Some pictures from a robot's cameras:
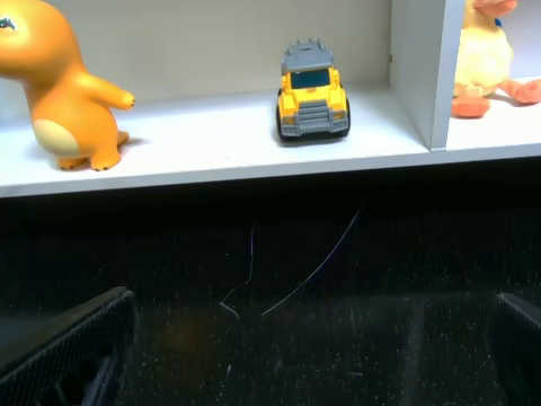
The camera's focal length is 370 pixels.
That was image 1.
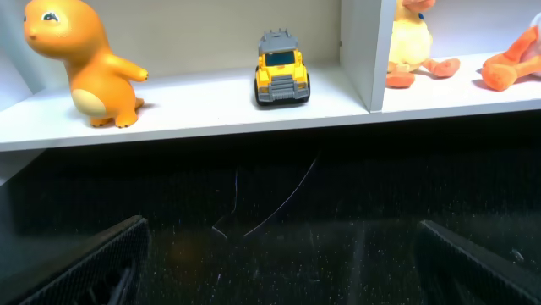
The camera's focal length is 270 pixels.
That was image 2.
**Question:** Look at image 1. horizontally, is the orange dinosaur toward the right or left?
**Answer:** left

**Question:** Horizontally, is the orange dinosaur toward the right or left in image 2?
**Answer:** right

